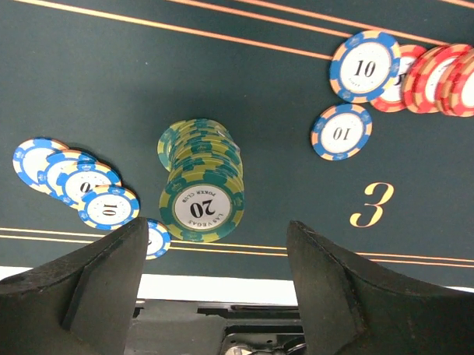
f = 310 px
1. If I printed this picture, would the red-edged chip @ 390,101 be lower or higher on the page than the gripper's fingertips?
Higher.
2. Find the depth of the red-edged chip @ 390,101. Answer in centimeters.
19.0 centimetres.
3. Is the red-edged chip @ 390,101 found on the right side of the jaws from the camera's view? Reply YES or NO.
YES.
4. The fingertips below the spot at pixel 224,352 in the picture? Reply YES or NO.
NO.
